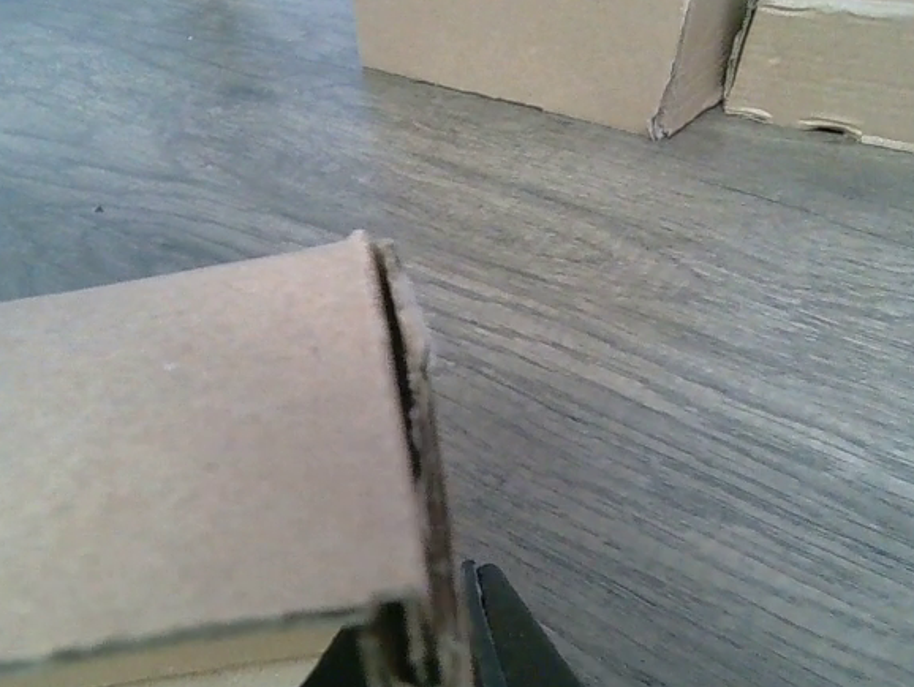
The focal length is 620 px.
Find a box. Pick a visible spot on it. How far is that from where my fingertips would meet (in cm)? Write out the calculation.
Where the fingertips would meet: pixel (438, 601), depth ~ 9.5 cm
Box: pixel (638, 65), depth ~ 26.3 cm
Ahead = object depth - fingertip depth = 26.3 - 9.5 = 16.8 cm
Right of the fingertips ~ 8.8 cm
Down from the fingertips ~ -16.9 cm
Distance = sqrt(ahead**2 + right**2 + down**2) = sqrt(16.8**2 + 8.8**2 + (-16.9)**2) = 25.4 cm
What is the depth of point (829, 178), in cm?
25.0
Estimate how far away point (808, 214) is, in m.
0.234
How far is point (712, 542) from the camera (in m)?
0.148
